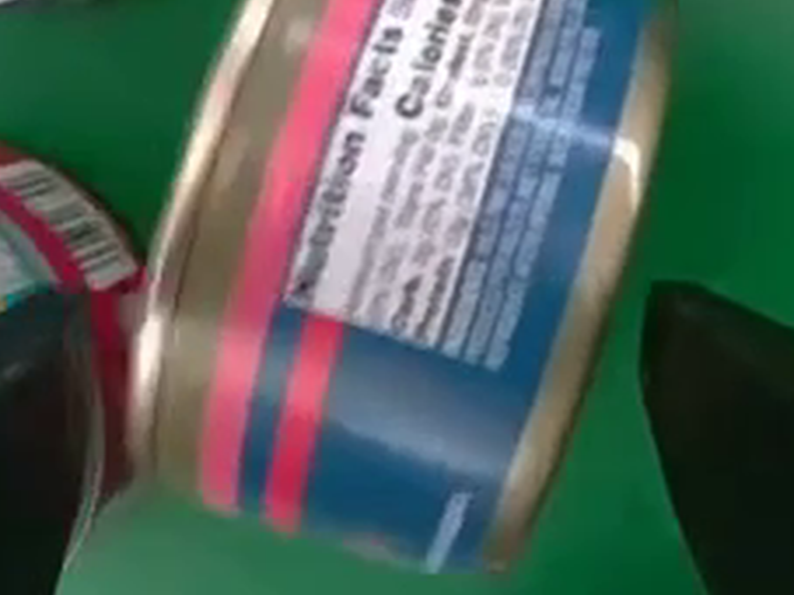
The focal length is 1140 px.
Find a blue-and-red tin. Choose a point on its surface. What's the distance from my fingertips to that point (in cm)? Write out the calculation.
Where the fingertips would meet: pixel (391, 328), depth ~ 10.9 cm
Blue-and-red tin: pixel (400, 225), depth ~ 10.0 cm
Ahead = object depth - fingertip depth = 10.0 - 10.9 = -0.9 cm
Right of the fingertips ~ 0.0 cm
Down from the fingertips ~ -1.1 cm
Distance = sqrt(ahead**2 + right**2 + down**2) = sqrt((-0.9)**2 + 0.0**2 + (-1.1)**2) = 1.4 cm
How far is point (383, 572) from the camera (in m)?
0.199
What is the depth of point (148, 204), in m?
0.206
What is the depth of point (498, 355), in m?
0.099
